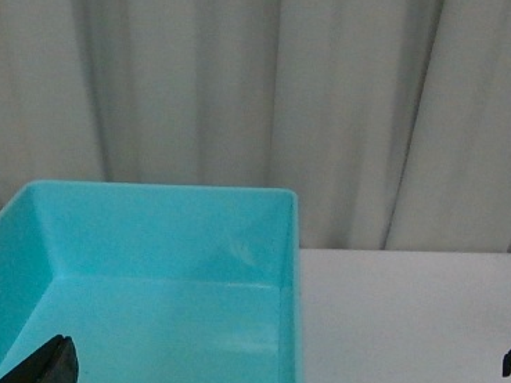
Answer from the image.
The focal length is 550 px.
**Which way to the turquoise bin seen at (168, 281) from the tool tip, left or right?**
Left

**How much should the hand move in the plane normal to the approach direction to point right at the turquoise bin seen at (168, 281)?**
Left by 7.7 centimeters; down by 24.2 centimeters

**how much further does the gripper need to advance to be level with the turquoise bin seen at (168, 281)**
Approximately 35.3 centimeters

